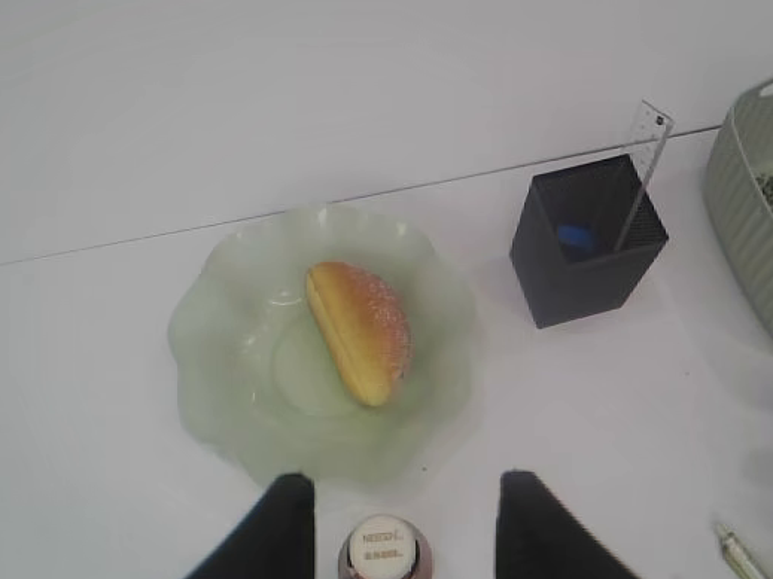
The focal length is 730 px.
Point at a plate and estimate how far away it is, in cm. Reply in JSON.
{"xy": [215, 359], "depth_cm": 52.7}
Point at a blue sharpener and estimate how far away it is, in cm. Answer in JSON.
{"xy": [578, 240], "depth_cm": 55.2}
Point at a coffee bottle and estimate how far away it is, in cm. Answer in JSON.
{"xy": [385, 558], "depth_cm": 34.9}
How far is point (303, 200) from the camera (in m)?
0.62
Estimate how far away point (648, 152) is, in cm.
48.6
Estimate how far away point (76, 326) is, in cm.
57.8
